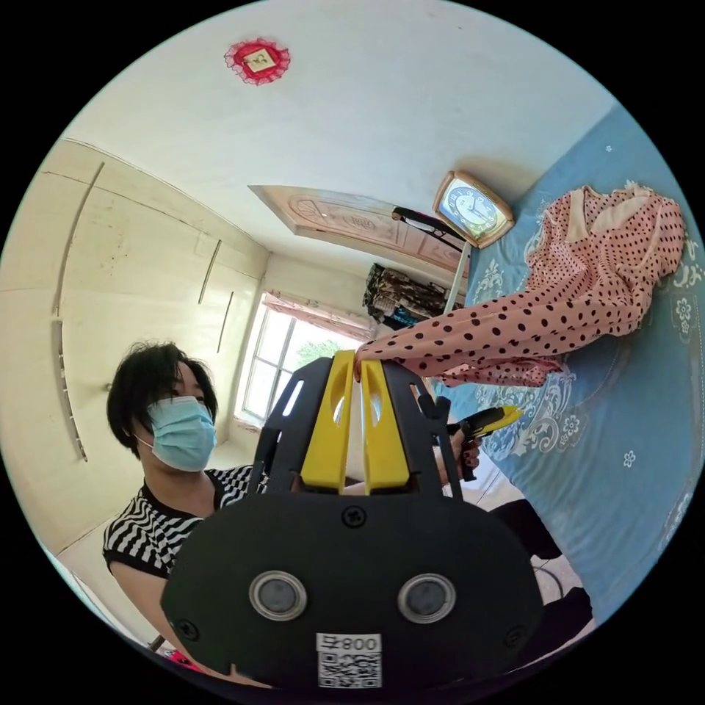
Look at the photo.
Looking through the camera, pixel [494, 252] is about 2.4 feet away.
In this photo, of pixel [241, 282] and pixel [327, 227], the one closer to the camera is pixel [327, 227].
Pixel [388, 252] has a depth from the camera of 6.3 feet.
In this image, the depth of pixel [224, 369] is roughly 10.2 feet.
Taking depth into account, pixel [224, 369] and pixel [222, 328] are 2.5 feet apart.
